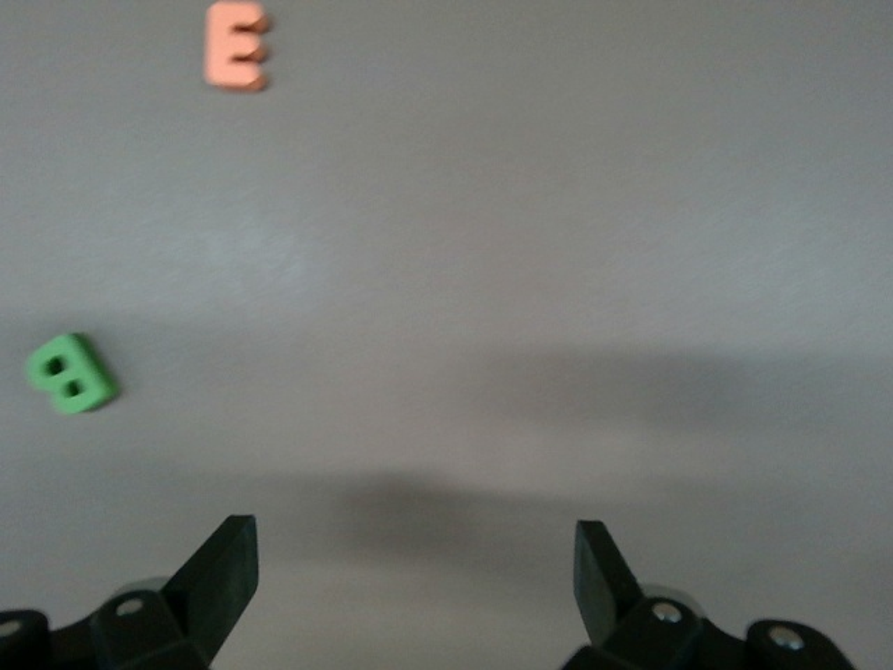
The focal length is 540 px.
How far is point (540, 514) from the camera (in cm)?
23.1
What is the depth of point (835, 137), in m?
0.225
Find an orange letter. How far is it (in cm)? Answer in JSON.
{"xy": [233, 48], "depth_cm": 21.9}
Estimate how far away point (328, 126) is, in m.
0.225
